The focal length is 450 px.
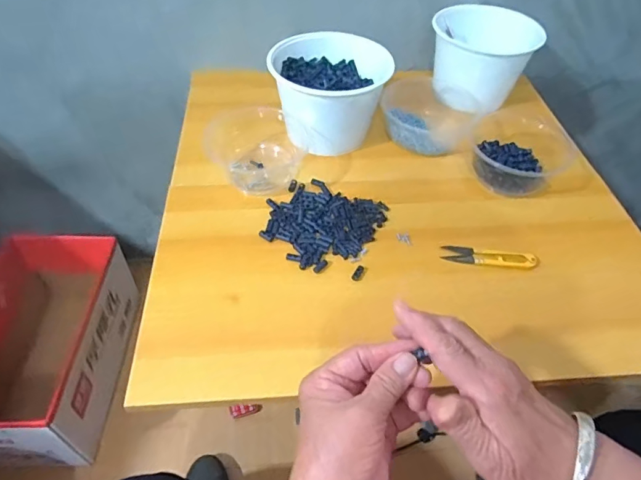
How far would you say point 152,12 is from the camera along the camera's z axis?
69.2 centimetres

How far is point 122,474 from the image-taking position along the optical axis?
78.1 cm

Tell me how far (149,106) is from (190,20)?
0.591 feet

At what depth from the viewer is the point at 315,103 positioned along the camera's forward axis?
1.906 feet

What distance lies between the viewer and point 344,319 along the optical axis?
1.518ft

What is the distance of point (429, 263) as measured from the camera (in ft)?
1.669

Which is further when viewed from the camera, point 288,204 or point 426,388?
point 288,204

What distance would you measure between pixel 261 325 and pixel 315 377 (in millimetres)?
184

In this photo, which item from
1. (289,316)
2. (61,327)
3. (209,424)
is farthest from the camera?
(61,327)

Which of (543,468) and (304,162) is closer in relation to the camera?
(543,468)

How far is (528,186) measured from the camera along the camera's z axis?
0.571m

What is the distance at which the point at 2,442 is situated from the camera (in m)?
0.714

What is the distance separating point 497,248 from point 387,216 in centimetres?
13.2

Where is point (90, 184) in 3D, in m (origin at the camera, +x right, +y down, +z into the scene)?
(-0.472, -0.115, 0.931)

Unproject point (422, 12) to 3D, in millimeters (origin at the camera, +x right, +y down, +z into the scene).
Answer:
(160, -358, 713)

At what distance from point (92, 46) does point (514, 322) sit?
0.743m

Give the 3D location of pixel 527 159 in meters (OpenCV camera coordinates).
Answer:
(0.269, -0.104, 0.587)

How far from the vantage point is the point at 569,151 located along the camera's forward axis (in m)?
0.626

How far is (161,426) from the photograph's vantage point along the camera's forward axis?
0.845m

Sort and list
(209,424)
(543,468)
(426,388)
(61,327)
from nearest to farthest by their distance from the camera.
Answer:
(543,468), (426,388), (209,424), (61,327)

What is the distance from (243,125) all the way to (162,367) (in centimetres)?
35.7

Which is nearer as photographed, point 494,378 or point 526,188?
point 494,378

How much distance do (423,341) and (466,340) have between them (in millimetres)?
31
